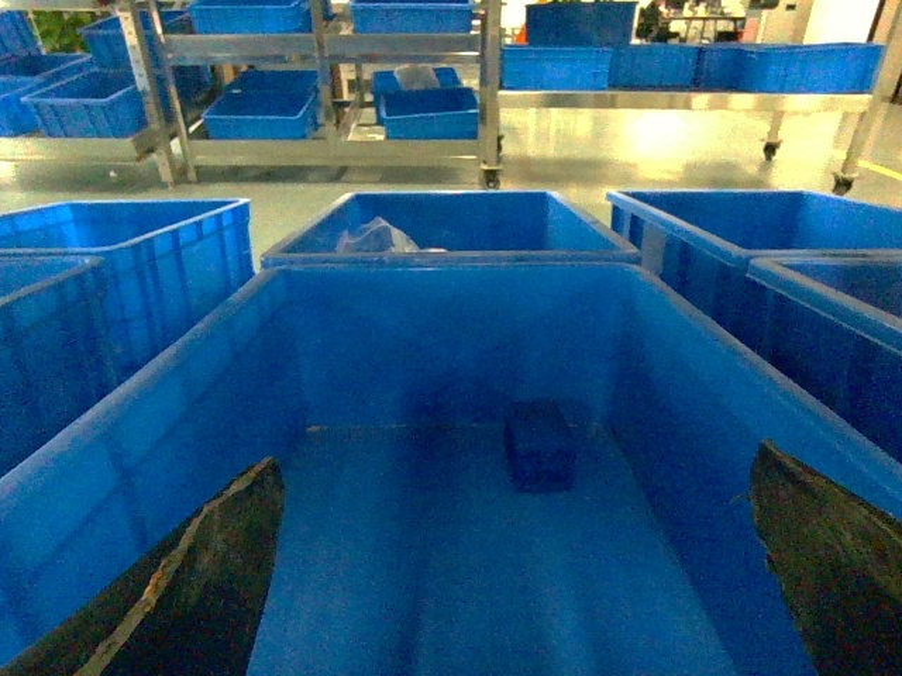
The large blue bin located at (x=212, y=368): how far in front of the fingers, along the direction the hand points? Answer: 214 mm
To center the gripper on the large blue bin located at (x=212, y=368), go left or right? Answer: Left
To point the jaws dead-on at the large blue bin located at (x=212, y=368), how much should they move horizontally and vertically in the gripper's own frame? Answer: Left by 159 mm and down by 113 mm
